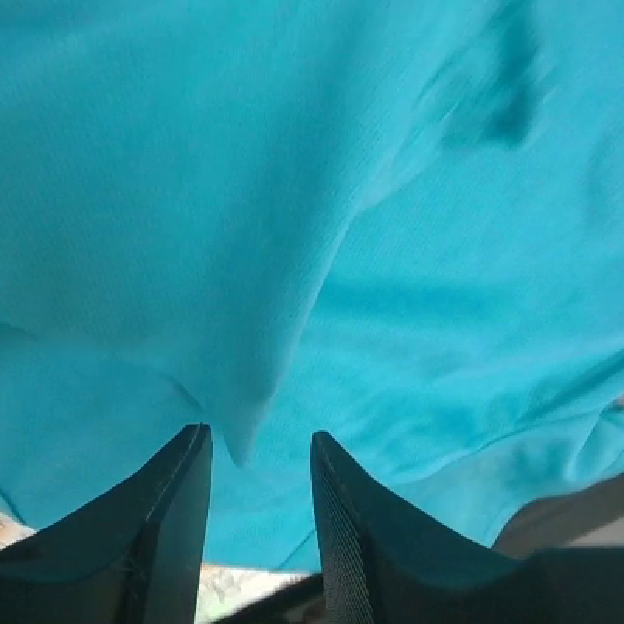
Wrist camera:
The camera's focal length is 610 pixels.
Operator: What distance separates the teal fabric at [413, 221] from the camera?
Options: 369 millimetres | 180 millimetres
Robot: 180 millimetres
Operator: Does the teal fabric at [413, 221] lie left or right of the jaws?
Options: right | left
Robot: right
